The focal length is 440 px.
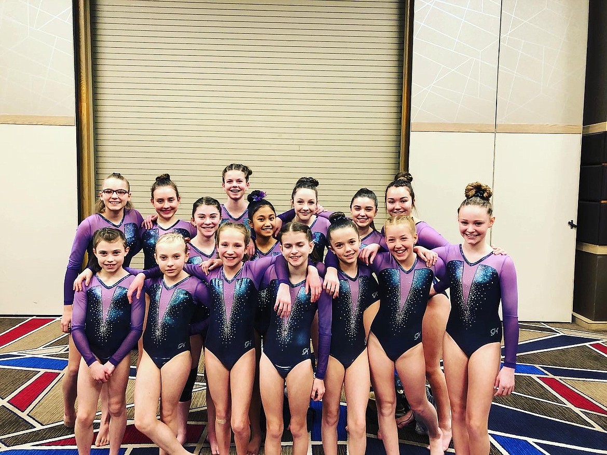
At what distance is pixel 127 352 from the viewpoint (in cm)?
223

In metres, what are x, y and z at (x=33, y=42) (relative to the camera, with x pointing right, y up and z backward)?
(-2.83, 1.94, -4.66)

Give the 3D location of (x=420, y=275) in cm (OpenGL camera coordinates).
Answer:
(60, -24, -226)

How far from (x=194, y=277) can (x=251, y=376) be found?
58 centimetres

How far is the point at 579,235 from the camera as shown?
16.6ft

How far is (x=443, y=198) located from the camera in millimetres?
4867

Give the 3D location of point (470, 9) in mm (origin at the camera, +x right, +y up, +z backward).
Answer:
(1764, 2305, -4691)

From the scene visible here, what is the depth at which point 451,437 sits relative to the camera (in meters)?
2.57

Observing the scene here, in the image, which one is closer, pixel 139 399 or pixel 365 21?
pixel 139 399

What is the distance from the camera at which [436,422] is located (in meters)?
2.41

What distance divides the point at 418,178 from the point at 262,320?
9.92ft

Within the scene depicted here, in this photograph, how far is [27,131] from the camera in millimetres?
4727

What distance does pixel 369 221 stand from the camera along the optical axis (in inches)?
103

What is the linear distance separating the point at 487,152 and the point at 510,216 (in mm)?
765

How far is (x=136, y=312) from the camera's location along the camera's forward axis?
2250mm

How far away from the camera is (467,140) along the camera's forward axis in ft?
15.8

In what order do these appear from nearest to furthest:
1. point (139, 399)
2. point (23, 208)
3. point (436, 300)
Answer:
1. point (139, 399)
2. point (436, 300)
3. point (23, 208)

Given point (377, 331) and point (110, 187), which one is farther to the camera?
point (110, 187)

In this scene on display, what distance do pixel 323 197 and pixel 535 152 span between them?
2.40 meters

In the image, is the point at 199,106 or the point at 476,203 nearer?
the point at 476,203

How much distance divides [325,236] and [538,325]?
343 cm

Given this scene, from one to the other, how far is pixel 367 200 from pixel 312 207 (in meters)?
0.35

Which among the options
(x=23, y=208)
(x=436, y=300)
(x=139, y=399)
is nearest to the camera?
(x=139, y=399)
